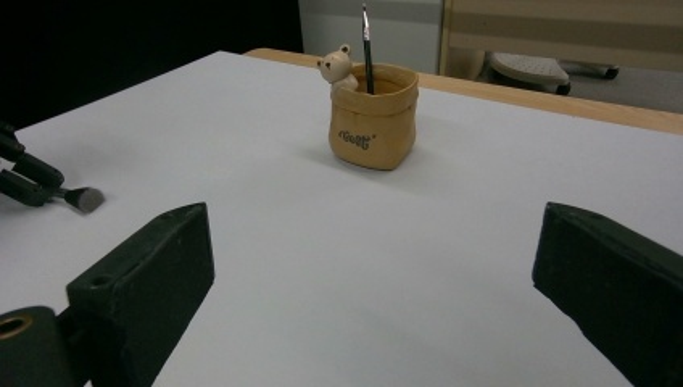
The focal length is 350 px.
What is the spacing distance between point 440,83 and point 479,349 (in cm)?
41.8

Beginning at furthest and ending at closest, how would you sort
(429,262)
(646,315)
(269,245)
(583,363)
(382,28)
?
(382,28)
(269,245)
(429,262)
(583,363)
(646,315)

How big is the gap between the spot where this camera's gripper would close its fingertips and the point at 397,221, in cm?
16.8

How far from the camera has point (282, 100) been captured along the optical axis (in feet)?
1.56

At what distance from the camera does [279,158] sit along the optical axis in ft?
1.19

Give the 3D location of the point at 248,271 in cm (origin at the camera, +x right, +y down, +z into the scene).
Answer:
(-6.6, 5.6, 25.1)

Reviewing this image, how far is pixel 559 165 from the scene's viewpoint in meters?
0.31

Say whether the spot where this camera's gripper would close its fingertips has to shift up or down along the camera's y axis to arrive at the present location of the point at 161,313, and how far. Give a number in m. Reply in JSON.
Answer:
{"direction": "down", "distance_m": 0.017}

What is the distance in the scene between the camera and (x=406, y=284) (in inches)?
9.07

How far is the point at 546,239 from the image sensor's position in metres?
0.09

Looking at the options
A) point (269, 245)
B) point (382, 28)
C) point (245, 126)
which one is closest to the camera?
point (269, 245)

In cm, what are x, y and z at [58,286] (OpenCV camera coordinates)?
(-20.6, 6.8, 25.4)

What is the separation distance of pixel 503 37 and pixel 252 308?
148.6 centimetres

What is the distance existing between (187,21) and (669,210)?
1.58m

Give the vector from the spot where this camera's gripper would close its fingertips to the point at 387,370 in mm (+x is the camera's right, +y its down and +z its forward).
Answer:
(17, 89, 77)

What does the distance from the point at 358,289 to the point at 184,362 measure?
0.368 feet

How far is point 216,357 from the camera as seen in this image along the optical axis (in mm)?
203

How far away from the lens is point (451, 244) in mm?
254

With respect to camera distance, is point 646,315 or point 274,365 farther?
point 274,365

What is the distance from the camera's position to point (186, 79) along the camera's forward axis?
569mm

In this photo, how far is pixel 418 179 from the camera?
0.32 metres

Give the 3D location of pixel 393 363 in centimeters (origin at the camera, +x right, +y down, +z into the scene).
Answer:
(2.9, 9.3, 19.2)

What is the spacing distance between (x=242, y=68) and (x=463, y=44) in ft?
3.83

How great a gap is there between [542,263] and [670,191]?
0.28 metres

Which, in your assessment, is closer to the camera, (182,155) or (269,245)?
(269,245)

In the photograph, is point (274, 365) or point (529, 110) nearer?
point (274, 365)

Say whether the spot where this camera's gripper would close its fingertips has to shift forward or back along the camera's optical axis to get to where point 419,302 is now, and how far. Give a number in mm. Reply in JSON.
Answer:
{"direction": "forward", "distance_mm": 107}
